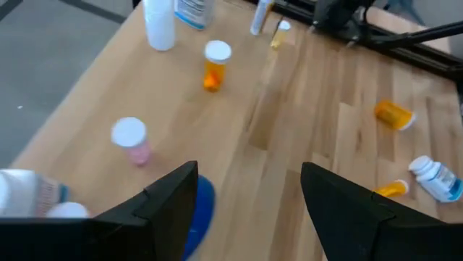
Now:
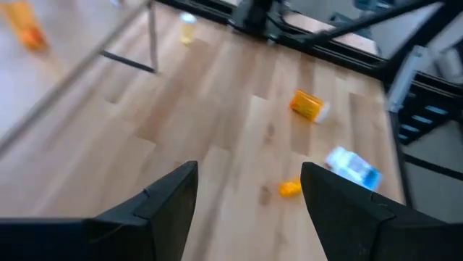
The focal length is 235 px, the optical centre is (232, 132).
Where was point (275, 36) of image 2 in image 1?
[357, 37]
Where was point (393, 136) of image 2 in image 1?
out of view
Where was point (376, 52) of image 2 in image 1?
[449, 50]
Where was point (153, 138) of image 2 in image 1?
[265, 146]
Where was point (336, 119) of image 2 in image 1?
[415, 126]
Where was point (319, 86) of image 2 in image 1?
[397, 90]
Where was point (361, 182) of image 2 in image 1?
[448, 192]
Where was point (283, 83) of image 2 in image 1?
[365, 88]
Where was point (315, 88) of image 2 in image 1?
[394, 93]
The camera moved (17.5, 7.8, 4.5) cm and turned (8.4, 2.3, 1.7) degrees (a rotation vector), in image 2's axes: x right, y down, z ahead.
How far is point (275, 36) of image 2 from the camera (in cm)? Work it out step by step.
Same point in image 1: (357, 37)
Lens distortion: small
Without the rotation = (357, 37) rotated by (-8.4, -2.3, -1.7) degrees = (338, 73)
Shift in x = 338 − 275 = 63 px
Pixels from centre = 338 − 232 = 106 px
Depth = (focal length × move right − pixels from centre × move ahead) ÷ shift = (235 × 17.5 − 106 × 4.5) ÷ 63 = (4112.5 − 477) ÷ 63 = 3635.5 ÷ 63 = 57.7 cm
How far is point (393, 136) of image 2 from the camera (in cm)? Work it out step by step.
Same point in image 1: out of view, so can't triangulate
Depth ≈ 50.4 cm
